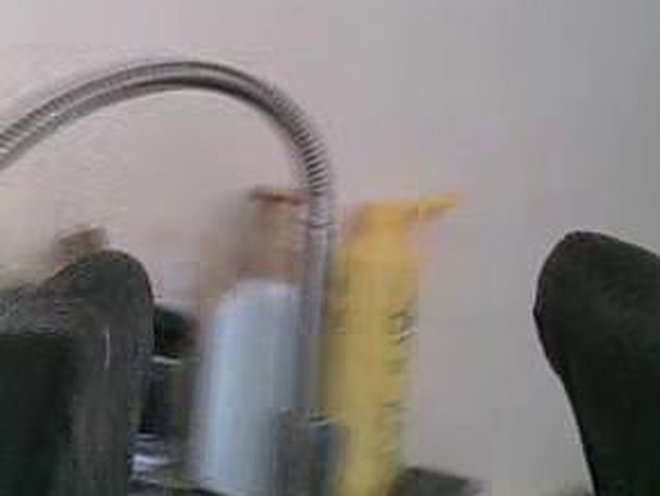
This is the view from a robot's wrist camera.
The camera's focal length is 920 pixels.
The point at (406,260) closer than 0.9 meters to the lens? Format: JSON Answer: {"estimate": true}
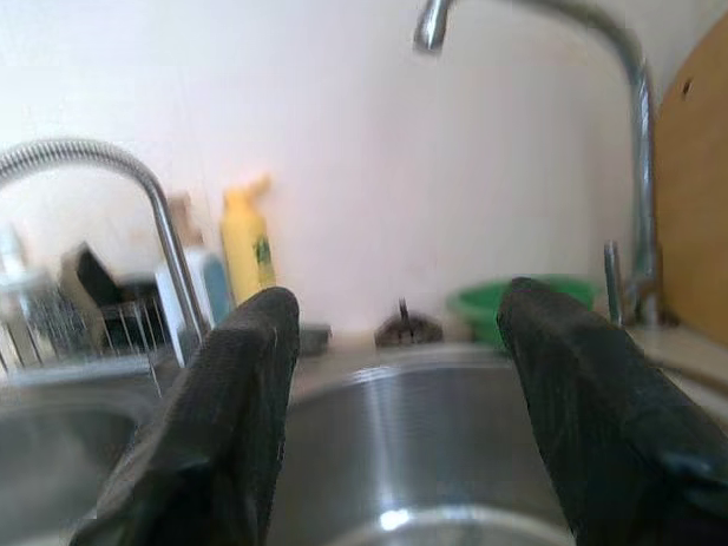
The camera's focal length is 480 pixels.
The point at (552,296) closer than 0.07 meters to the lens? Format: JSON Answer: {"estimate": false}
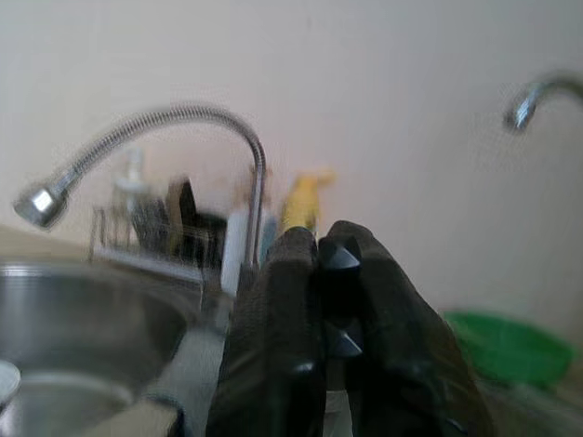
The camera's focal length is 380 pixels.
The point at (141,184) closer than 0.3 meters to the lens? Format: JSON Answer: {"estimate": false}
